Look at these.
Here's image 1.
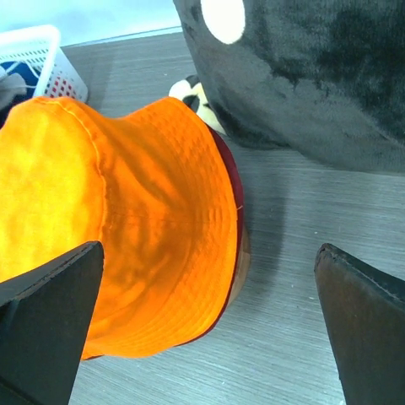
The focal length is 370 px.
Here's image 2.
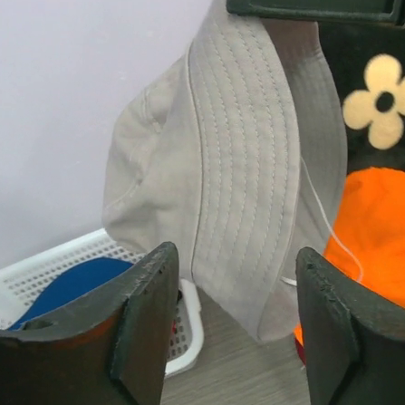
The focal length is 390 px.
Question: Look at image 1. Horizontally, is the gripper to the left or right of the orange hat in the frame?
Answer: right

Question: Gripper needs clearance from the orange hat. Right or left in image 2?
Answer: left

